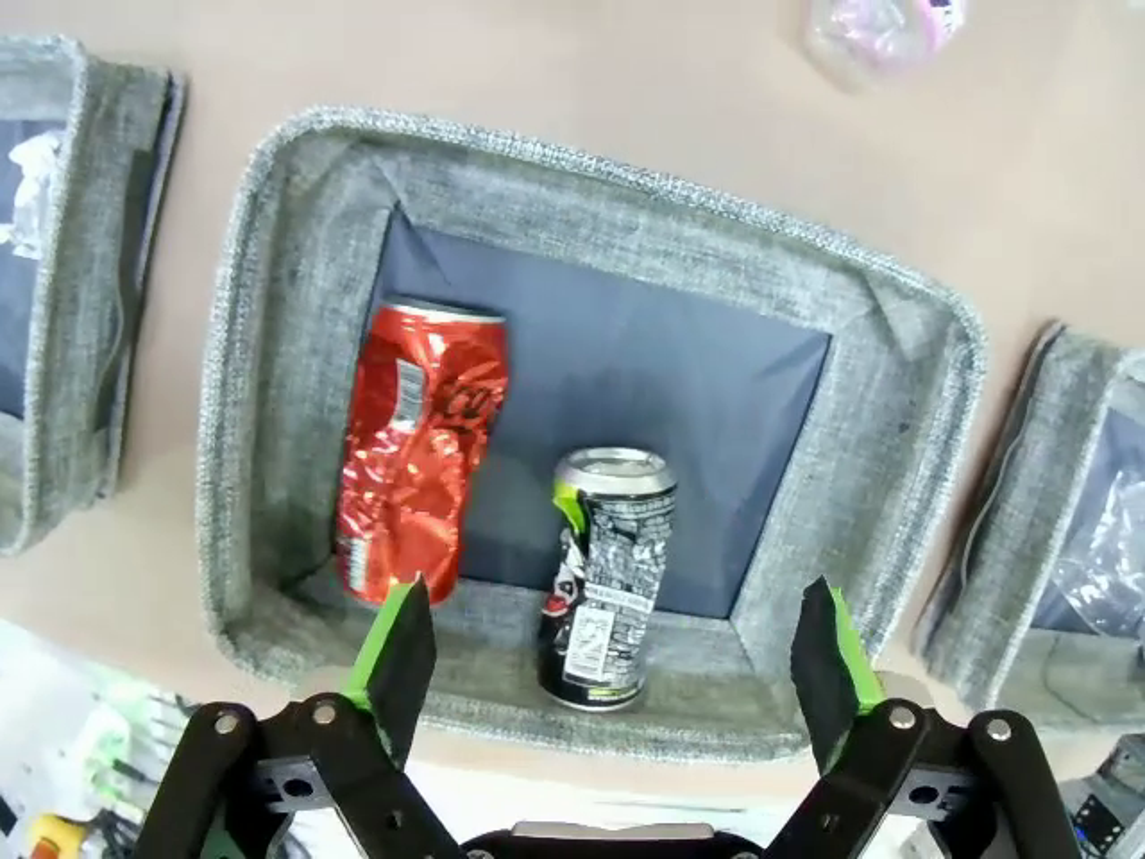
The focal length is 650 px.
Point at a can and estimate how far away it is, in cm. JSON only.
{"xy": [614, 493], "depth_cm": 25.5}
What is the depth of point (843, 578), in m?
0.285
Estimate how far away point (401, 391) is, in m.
0.242
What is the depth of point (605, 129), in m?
0.261
